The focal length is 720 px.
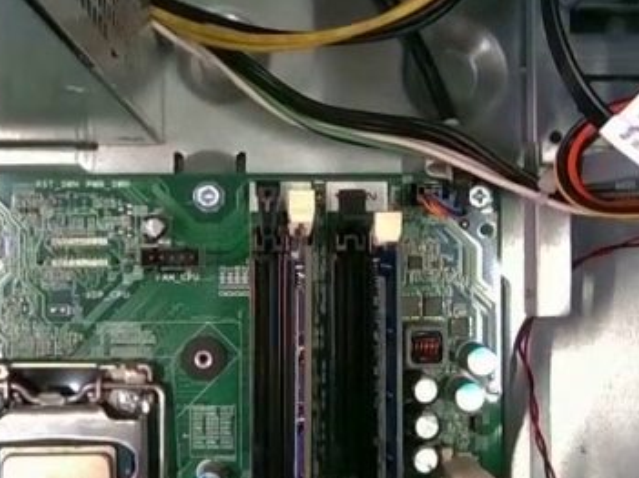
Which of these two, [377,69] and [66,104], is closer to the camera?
[66,104]

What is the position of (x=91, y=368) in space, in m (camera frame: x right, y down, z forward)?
(-0.060, 0.034, 0.187)

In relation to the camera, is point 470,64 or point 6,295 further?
point 470,64

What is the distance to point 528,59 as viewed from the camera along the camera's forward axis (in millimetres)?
210

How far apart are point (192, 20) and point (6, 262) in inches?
3.18

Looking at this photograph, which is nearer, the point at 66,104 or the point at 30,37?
the point at 30,37

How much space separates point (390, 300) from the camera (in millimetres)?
177

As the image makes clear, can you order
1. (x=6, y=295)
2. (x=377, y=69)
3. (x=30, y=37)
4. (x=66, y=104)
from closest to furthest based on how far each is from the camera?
(x=30, y=37) < (x=66, y=104) < (x=6, y=295) < (x=377, y=69)

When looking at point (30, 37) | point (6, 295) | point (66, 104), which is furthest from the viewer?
point (6, 295)

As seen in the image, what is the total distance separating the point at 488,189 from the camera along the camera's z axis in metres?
0.200

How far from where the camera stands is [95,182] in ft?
0.625

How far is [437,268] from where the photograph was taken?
0.655 feet

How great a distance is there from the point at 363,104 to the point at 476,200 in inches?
1.65

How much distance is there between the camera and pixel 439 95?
0.207m

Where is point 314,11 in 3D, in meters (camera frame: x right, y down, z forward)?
(-0.002, -0.065, 0.207)

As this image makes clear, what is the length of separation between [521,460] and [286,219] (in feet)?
0.321

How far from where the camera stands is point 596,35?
0.210 m

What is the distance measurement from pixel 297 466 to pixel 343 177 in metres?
0.077

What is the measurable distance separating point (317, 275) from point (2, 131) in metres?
0.088

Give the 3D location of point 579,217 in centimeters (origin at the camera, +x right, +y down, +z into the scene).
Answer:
(7.5, -0.6, 21.6)

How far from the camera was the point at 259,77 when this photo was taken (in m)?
0.185

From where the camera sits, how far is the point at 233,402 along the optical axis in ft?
0.636

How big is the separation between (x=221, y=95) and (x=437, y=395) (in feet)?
0.334
